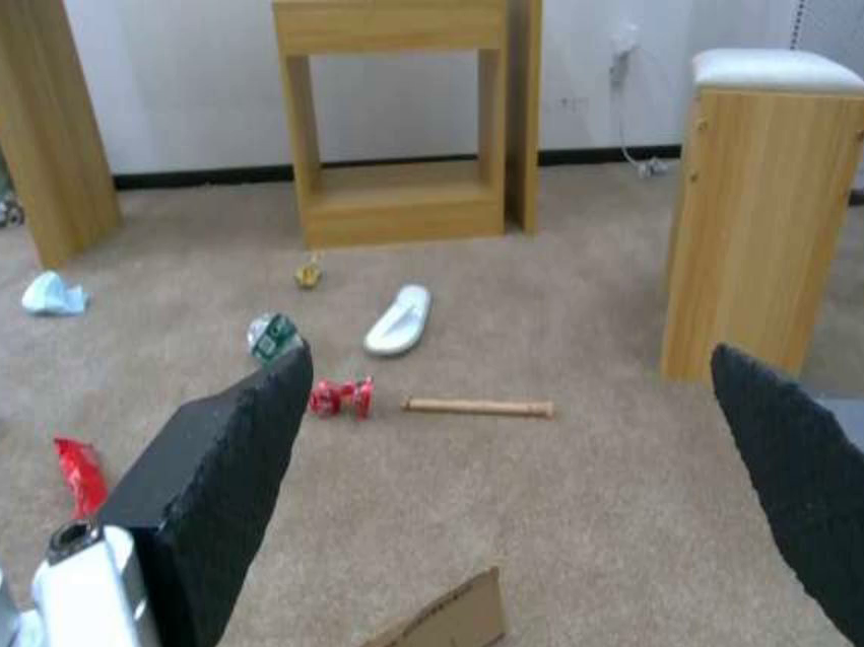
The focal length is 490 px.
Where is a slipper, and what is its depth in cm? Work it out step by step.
Location: (397, 331)
Edge pixels: (386, 312), (419, 337)
Size in the image = √((419 - 386)² + (337 - 312)²) = 41 px
True size ≈ 8.9 cm
Depth = focal length × true size / size in the image = 490 × 8.9 / 41 = 106.4 cm
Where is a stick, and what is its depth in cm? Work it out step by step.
Location: (542, 409)
Edge pixels: (402, 404), (553, 410)
Size in the image = √((553 - 402)² + (410 - 404)²) = 151 px
True size ≈ 26.4 cm
Depth = focal length × true size / size in the image = 490 × 26.4 / 151 = 85.7 cm
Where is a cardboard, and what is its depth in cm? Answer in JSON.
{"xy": [434, 642], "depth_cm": 51.6}
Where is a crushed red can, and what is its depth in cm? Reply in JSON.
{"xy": [78, 459], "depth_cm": 72.5}
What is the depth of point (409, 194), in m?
1.469
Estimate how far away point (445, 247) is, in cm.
140.8
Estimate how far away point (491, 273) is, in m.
1.279
